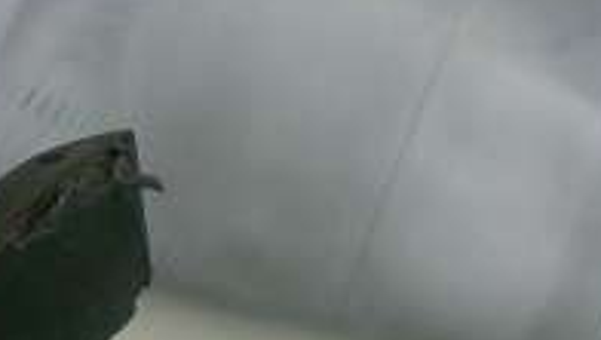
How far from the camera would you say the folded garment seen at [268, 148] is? I'd say 6.5 inches.
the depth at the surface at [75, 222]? 3.1 inches or so.
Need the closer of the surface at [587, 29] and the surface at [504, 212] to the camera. The surface at [504, 212].
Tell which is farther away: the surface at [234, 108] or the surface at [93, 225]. The surface at [234, 108] is the farther one.
